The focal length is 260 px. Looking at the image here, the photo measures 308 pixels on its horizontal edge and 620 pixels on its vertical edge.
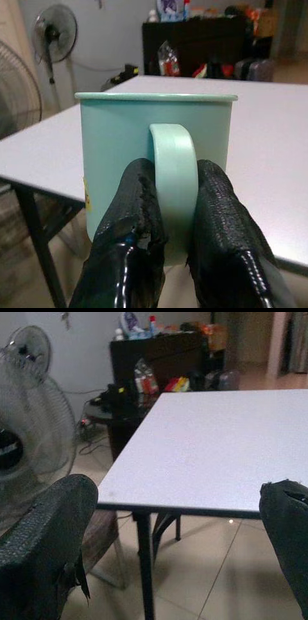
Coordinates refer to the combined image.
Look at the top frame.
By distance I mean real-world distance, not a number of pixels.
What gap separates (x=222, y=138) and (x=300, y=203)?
0.258 metres

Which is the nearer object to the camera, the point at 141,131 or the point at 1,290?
the point at 141,131

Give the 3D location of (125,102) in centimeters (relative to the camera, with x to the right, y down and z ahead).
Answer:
(-1.1, -2.1, 10.4)

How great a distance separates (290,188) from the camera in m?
0.350

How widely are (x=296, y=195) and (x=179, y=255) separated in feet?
1.017

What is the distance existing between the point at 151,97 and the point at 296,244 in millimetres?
244

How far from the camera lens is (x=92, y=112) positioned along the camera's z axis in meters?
0.111

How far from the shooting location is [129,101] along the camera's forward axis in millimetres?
104

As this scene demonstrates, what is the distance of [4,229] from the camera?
786 millimetres

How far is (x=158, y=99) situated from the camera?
10.5 centimetres

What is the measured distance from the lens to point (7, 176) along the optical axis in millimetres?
408

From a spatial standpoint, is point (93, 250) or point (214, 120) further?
point (214, 120)

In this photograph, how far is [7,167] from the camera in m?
0.432

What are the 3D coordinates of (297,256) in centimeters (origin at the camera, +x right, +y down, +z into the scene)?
(13.8, 9.8, 25.1)

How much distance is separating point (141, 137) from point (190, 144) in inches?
1.17

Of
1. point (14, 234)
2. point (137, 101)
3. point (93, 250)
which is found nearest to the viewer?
point (93, 250)

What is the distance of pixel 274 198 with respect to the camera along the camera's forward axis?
335 millimetres

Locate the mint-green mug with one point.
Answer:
[155, 160]
